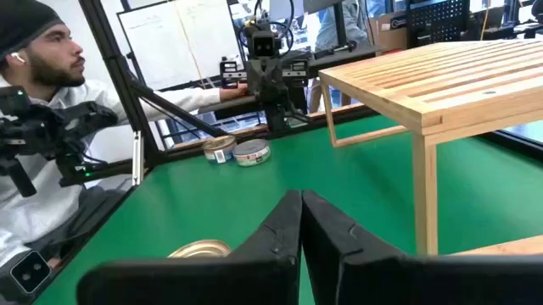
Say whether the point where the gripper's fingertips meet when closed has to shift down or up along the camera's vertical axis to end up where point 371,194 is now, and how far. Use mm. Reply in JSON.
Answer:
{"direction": "down", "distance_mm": 44}

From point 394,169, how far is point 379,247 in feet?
1.48

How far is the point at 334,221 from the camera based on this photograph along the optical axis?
0.247 feet

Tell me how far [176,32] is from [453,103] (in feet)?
10.31

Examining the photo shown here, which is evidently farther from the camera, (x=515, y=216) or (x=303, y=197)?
(x=515, y=216)

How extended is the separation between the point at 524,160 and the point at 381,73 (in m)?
0.27

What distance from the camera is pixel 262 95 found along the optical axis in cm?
70.4

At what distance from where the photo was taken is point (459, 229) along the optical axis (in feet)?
1.05

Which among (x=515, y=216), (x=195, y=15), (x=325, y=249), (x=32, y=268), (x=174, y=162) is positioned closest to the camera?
(x=325, y=249)

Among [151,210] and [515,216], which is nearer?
[515,216]

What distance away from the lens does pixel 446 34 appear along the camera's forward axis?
8.467 ft

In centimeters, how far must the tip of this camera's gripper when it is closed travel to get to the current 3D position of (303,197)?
1.4

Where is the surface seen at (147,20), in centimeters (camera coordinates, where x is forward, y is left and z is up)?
(283.5, 133.4, 138.7)

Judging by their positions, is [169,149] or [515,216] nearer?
[515,216]

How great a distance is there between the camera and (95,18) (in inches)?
25.08

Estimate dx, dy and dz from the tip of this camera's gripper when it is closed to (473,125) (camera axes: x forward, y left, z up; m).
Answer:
(0.094, -0.137, 0.040)

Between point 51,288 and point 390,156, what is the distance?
1.899 feet

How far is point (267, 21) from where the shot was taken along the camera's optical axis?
618 mm

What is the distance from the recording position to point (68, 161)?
0.70 meters

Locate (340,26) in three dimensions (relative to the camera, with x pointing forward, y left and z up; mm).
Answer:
(1322, -315, 615)

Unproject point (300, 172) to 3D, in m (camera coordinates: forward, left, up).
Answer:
(0.544, -0.050, -0.036)

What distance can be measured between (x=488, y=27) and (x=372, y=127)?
282.5cm

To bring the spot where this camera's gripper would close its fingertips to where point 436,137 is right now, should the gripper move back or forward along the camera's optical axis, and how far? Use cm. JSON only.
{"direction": "forward", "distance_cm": 9.8}

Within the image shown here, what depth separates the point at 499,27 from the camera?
257.7 centimetres

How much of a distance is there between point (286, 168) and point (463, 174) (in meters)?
0.31

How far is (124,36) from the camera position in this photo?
289.2cm

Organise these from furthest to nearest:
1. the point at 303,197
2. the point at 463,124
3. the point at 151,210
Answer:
the point at 151,210 → the point at 463,124 → the point at 303,197
